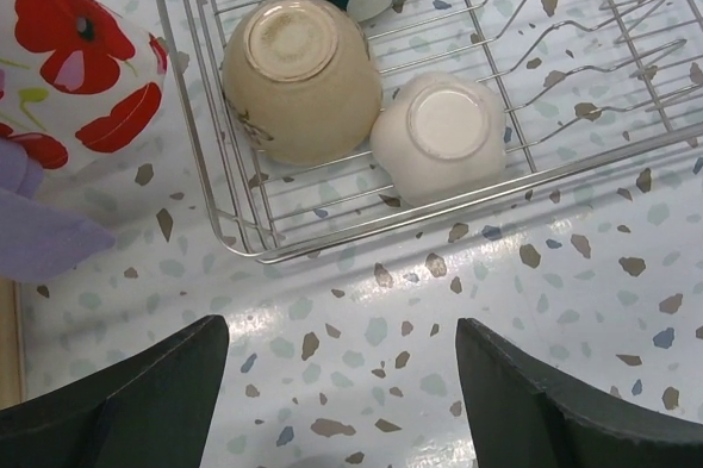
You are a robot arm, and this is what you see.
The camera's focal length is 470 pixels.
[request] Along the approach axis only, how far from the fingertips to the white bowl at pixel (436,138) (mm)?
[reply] Around 171 mm
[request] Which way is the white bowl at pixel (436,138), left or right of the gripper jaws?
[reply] Right
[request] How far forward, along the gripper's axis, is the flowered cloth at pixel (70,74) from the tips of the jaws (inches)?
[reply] Around 4.6 in
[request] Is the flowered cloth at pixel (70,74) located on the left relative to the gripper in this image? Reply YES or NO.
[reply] YES
